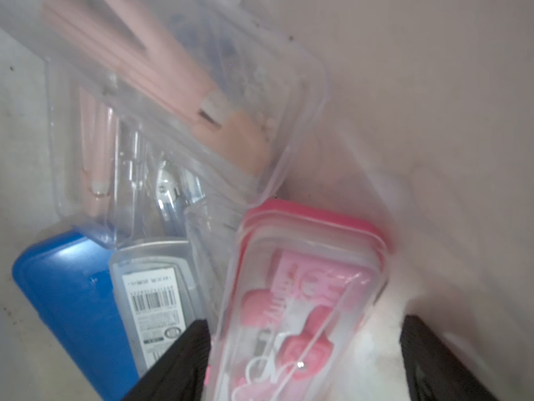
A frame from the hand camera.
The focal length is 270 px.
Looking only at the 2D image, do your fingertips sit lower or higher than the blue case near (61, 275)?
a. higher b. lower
b.
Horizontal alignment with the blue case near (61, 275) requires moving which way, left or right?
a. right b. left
b.
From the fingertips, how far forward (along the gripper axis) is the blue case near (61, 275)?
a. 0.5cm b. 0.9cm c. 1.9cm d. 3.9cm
d.
